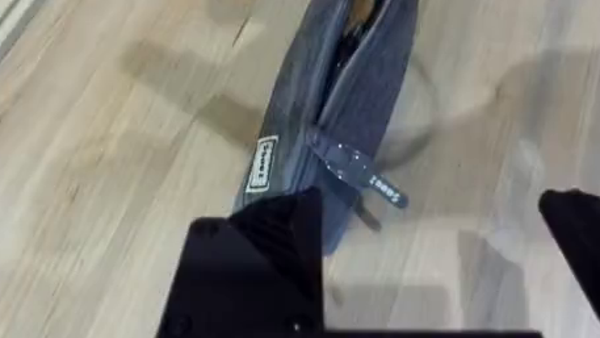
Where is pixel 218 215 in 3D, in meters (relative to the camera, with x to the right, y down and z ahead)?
(-0.057, 0.032, 0.341)

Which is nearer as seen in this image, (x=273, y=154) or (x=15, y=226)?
(x=273, y=154)

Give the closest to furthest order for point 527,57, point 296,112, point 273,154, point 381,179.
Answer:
point 381,179 → point 296,112 → point 273,154 → point 527,57

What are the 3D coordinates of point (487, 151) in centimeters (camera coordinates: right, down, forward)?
(14.0, -1.3, 34.9)

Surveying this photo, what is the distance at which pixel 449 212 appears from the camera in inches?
13.20

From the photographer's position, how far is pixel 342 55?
0.276m

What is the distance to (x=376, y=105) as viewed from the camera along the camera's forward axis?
310 millimetres

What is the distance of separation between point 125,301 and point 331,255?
141 millimetres

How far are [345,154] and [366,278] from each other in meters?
0.108

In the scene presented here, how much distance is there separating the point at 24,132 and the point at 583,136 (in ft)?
1.377

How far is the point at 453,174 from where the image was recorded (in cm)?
34.4

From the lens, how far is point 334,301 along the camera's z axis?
31.9 cm

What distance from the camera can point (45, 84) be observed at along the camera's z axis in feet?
1.247

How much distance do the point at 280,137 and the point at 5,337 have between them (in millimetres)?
221

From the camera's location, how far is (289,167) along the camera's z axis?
9.95 inches

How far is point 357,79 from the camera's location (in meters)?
0.278

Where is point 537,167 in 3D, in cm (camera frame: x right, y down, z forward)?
(17.5, -0.1, 34.3)

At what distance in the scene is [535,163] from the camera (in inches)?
13.56

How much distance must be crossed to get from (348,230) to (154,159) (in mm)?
151

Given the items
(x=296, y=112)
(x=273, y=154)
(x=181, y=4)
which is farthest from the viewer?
(x=181, y=4)

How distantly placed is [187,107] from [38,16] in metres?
0.152

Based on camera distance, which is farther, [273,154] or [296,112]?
[273,154]

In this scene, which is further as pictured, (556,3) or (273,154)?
(556,3)
